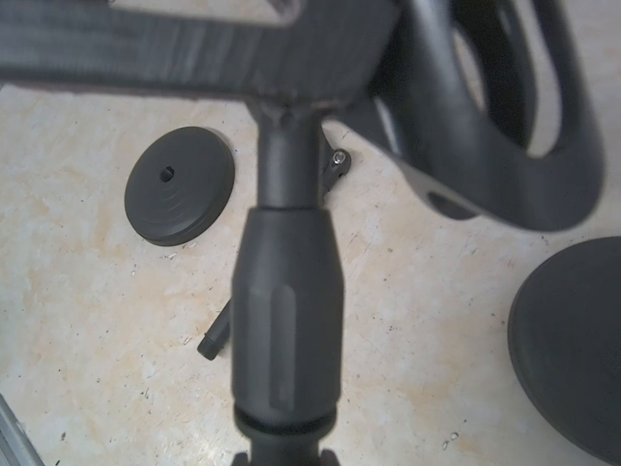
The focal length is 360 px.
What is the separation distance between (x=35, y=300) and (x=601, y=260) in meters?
0.46

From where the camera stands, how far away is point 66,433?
11.02 inches

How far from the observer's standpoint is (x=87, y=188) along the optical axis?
38.6 cm

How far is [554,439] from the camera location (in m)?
0.20

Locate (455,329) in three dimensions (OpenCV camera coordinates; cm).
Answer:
(8.9, 5.6, 23.0)

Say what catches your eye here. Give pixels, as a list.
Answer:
- U-shaped ring [498, 75]
- black stand pole [288, 310]

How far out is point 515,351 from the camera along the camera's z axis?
21.0 cm

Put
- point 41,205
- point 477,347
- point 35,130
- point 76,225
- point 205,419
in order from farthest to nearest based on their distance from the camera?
point 35,130
point 41,205
point 76,225
point 205,419
point 477,347

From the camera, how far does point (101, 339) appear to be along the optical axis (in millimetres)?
305

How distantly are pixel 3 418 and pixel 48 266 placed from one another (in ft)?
0.45

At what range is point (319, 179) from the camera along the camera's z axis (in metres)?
0.07

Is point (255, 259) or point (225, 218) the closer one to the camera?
point (255, 259)

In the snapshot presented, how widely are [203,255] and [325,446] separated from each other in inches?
6.63

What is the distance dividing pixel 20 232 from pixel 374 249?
399mm

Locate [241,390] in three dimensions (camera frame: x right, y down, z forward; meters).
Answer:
(-0.014, 0.029, 0.068)

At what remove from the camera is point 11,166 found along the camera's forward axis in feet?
1.46

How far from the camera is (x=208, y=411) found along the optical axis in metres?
0.25

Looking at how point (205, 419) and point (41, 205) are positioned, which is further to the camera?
point (41, 205)
